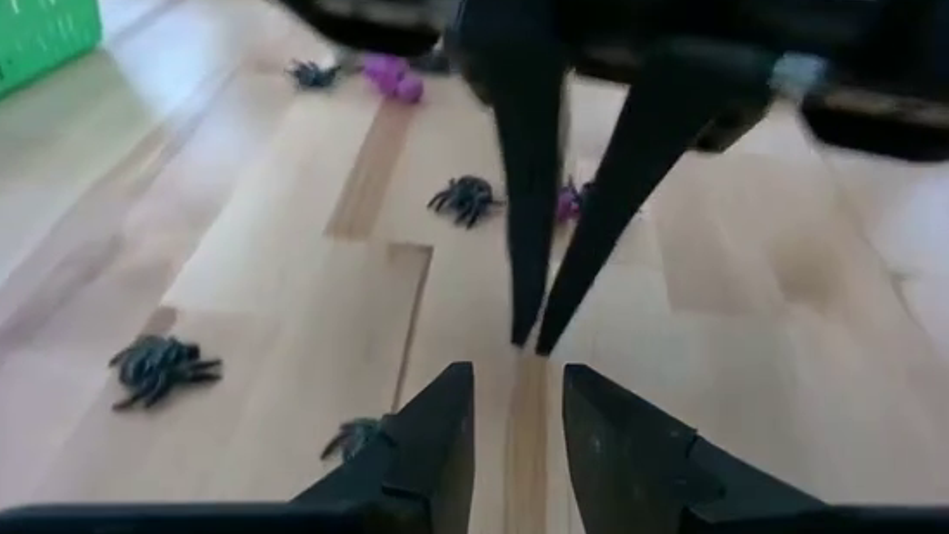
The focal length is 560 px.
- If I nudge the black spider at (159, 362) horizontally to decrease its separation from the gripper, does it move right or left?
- right
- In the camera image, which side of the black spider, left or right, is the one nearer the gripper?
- right
